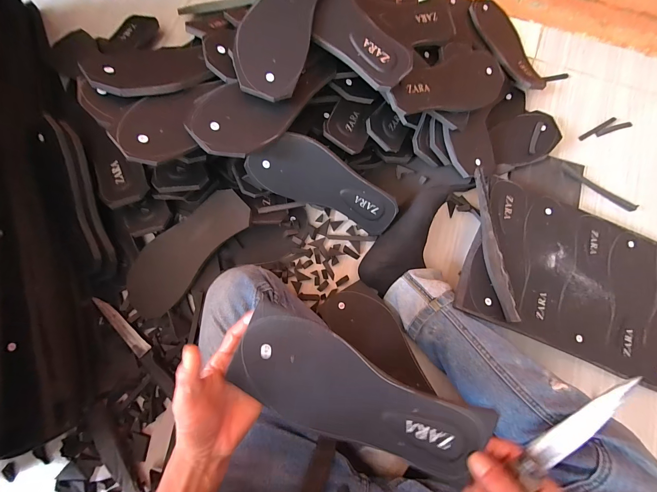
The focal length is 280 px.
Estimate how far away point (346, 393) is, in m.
0.265
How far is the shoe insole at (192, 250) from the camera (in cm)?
46.2
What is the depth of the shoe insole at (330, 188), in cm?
46.8
